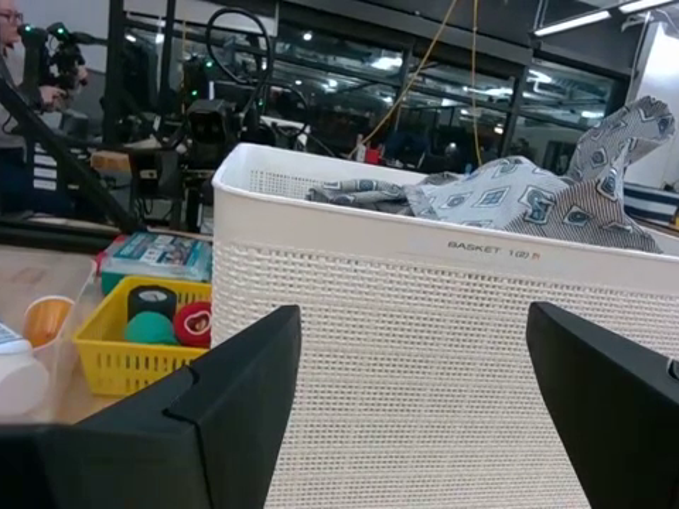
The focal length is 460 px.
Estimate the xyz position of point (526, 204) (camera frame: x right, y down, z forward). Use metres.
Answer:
(0.110, -0.029, 0.260)

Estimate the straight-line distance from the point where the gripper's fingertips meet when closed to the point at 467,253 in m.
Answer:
0.133

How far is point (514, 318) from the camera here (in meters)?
0.249

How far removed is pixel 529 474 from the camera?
29.4 cm

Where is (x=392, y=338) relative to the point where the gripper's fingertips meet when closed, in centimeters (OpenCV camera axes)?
(0.8, 2.7, 13.8)

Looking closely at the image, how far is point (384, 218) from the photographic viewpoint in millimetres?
220

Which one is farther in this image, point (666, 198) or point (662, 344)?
point (666, 198)

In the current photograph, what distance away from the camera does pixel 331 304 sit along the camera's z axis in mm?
234

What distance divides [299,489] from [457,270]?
0.529ft

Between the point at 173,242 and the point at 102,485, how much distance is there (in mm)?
673

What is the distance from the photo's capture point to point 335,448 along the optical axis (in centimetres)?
26.9

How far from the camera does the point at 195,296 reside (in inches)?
20.52

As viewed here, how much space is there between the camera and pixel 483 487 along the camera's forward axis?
29.3 cm

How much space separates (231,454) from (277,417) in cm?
2.0

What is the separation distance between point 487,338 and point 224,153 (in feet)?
1.398

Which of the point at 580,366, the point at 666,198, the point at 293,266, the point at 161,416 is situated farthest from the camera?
the point at 666,198

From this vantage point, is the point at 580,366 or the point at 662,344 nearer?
the point at 580,366

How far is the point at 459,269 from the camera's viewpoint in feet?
0.770

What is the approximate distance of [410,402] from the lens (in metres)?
0.263

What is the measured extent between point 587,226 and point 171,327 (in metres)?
0.361

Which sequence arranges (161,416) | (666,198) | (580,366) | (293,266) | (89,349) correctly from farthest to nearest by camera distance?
(666,198), (89,349), (293,266), (580,366), (161,416)

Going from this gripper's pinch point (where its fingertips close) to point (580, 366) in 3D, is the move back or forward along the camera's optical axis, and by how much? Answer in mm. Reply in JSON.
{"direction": "back", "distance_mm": 26}

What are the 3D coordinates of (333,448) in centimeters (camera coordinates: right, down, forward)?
(-0.3, 11.3, 26.8)

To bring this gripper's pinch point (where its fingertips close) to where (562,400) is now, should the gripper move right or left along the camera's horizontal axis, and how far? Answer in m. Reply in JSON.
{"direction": "right", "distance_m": 0.024}

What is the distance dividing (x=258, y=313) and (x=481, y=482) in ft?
0.620

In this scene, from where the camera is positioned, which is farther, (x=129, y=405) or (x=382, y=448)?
(x=382, y=448)

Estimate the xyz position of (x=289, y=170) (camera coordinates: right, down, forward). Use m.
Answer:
(-0.051, -0.088, 0.488)
